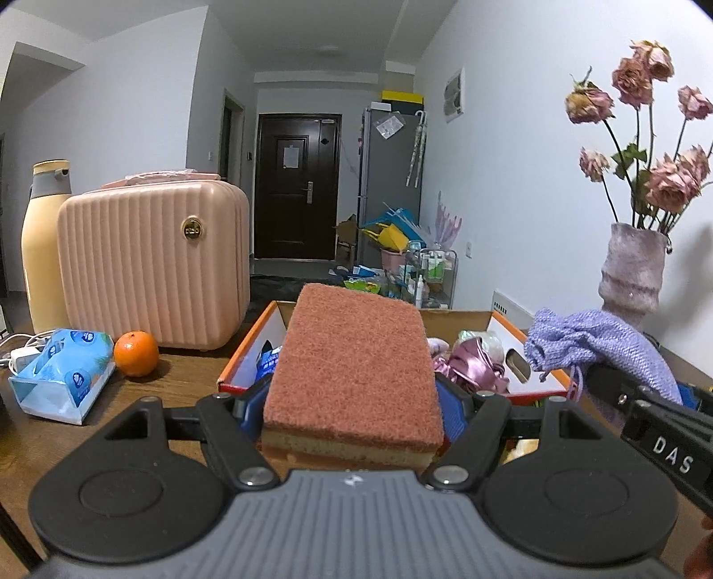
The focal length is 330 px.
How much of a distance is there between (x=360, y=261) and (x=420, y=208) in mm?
748

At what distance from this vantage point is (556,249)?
101.0cm

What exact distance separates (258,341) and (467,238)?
171.3 cm

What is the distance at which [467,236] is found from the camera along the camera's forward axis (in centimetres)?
184.5

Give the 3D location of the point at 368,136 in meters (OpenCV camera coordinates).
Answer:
(0.116, -1.431, 2.723)

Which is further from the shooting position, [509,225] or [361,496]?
[509,225]

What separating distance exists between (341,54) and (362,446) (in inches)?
166.77

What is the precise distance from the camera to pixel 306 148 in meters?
4.297

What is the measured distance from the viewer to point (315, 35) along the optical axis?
2.665 m

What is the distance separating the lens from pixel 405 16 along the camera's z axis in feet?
6.570

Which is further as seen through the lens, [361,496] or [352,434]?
[352,434]

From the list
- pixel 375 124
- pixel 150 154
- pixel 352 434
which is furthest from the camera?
pixel 375 124

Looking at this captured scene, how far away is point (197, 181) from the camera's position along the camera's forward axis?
378 mm

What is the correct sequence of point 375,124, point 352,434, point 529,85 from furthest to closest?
point 375,124, point 529,85, point 352,434

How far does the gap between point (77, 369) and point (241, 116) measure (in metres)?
4.087

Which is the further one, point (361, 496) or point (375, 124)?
point (375, 124)

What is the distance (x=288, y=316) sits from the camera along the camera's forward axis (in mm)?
470

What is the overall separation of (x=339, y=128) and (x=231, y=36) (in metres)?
2.058

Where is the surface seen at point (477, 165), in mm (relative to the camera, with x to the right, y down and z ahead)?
(683, -741, 1681)

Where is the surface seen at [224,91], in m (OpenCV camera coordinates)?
(-1.338, -2.120, 2.756)

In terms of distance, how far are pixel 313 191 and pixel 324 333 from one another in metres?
4.635

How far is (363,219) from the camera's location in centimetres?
295.7

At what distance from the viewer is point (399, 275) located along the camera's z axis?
8.124 ft
